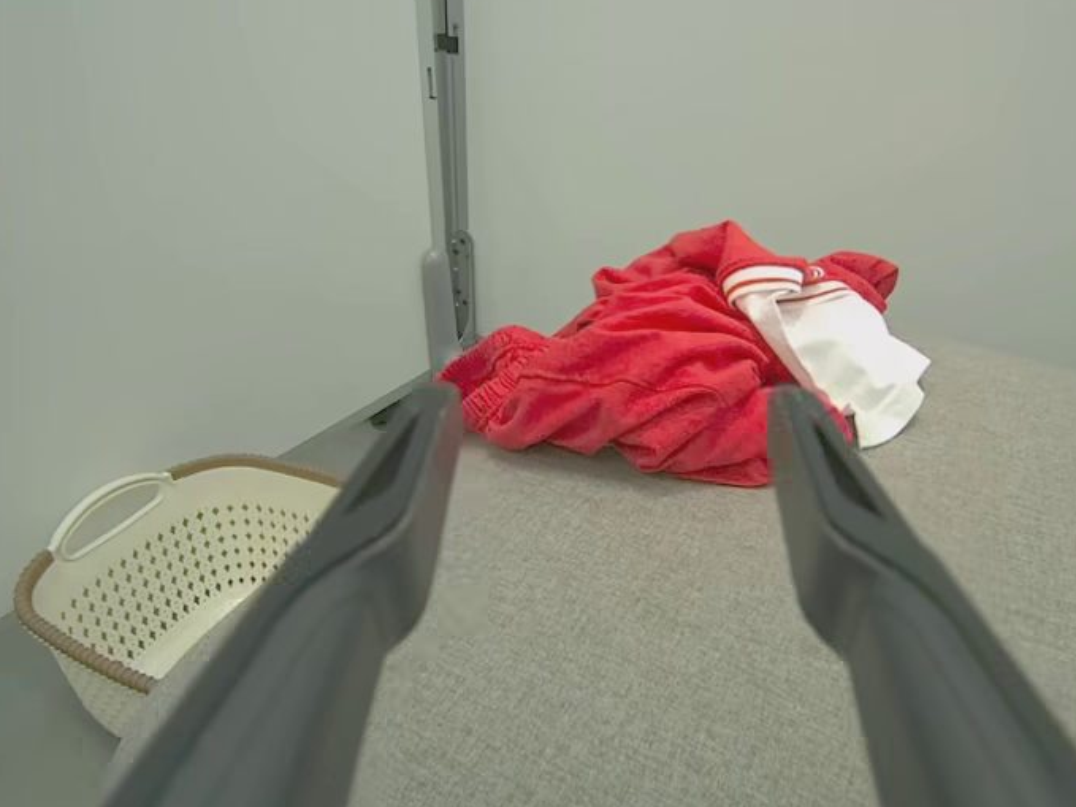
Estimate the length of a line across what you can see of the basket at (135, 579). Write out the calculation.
True size ~ 24.0 cm
Edge pixels: (62, 658), (254, 455)
Apparent size = sqrt((254 - 62)**2 + (658 - 455)**2) = 279 px
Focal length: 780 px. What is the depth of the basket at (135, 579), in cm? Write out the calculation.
Depth = focal length * true size / apparent size = 780 * 24.0 / 279 = 67.1 cm
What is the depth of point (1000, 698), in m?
0.063
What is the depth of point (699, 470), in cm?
36.8
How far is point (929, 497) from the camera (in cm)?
35.7
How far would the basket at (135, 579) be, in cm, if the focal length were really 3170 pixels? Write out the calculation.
Depth = focal length * true size / apparent size = 3170 * 24.0 / 279 = 272.7 cm
